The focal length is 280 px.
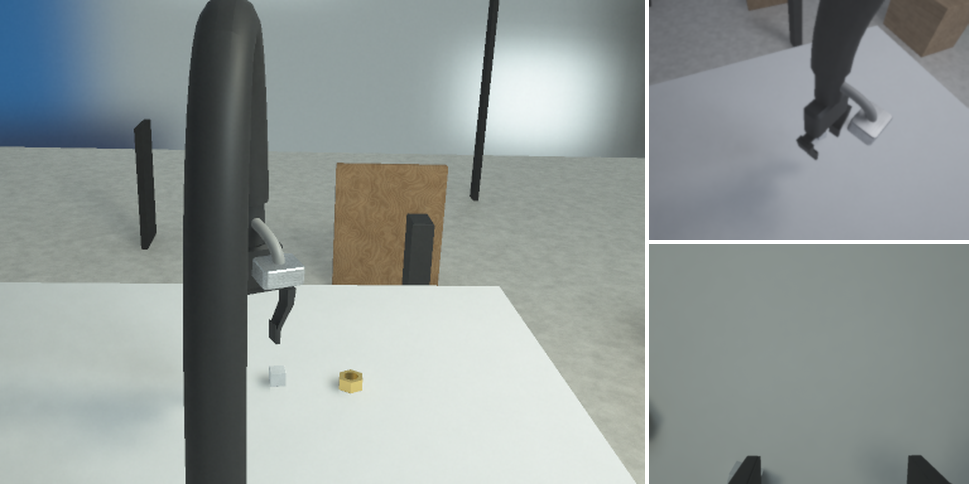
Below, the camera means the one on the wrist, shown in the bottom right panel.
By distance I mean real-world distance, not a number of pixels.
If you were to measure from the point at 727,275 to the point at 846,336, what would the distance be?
9.5 centimetres

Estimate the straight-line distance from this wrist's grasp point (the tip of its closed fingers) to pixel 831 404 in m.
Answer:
0.096

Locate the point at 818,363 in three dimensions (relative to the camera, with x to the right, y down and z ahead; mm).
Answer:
(7, 0, 205)

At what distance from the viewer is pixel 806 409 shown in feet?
0.685

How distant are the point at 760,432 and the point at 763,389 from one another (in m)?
0.033

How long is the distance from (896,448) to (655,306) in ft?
0.673

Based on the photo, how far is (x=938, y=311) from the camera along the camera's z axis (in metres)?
0.201

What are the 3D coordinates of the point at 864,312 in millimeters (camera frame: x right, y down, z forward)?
(40, -37, 201)

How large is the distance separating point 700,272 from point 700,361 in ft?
0.208

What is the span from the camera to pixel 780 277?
0.199m

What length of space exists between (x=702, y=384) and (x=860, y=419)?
12.0 centimetres

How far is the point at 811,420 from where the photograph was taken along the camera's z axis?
210 mm

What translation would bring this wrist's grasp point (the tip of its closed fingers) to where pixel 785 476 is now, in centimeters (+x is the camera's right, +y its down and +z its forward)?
(-2.9, 3.8, 10.0)

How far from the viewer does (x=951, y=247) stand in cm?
19.6

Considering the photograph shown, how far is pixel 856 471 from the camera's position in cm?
21.4

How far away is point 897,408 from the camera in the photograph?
208 mm

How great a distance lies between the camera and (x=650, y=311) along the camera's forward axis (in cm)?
20.2

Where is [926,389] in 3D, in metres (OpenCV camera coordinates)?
(0.088, 0.019, 0.207)

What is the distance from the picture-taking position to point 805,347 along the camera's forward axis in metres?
0.204

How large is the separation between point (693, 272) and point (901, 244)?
0.487 ft
